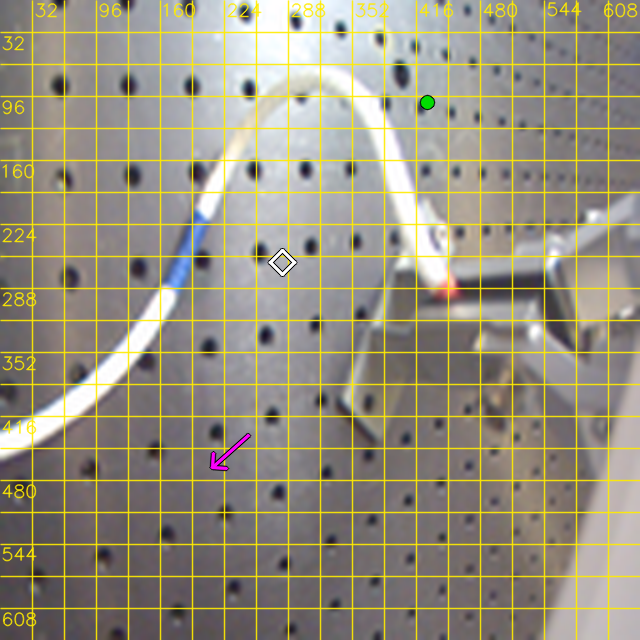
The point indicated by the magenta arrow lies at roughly 19.3 cm from the camera.
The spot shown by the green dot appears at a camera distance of 26.0 cm.
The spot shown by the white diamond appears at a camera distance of 21.0 cm.
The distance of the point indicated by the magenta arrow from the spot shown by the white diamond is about 6.7 cm.
